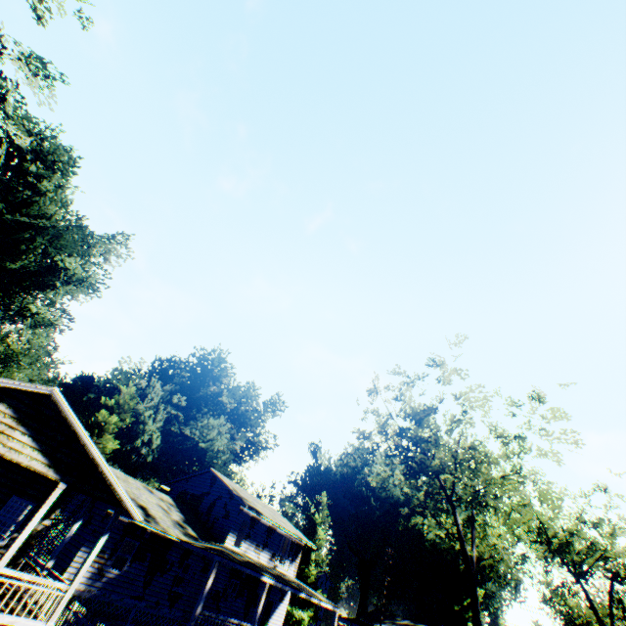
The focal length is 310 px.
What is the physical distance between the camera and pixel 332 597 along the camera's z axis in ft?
262

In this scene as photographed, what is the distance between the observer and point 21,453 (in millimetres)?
10281

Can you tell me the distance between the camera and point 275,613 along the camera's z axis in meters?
26.8

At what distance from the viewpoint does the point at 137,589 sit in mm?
18812

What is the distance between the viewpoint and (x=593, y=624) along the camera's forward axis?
153 feet

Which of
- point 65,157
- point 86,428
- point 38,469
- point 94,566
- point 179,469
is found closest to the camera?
point 38,469

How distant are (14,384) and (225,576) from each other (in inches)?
883

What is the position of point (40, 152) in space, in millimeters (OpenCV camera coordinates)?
(-29264, -17285, 33625)

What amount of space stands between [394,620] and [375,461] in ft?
92.6

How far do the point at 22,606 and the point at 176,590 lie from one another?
1248 cm

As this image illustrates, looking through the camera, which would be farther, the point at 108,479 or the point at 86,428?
the point at 86,428

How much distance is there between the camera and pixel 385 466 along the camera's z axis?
262ft

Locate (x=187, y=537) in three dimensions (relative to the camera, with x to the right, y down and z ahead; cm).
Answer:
(-844, 1507, 2102)

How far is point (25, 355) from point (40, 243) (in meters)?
37.2

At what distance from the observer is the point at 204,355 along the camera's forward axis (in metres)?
52.9

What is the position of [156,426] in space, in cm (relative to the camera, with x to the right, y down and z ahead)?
(-1961, 1423, 3909)

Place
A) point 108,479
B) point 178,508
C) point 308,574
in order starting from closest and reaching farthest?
1. point 108,479
2. point 178,508
3. point 308,574

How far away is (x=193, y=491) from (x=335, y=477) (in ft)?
183

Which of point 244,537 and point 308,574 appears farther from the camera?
point 308,574

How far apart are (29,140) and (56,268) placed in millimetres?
13700

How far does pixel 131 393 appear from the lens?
116 ft

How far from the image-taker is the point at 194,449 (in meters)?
43.7

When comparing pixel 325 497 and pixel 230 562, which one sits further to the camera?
pixel 325 497
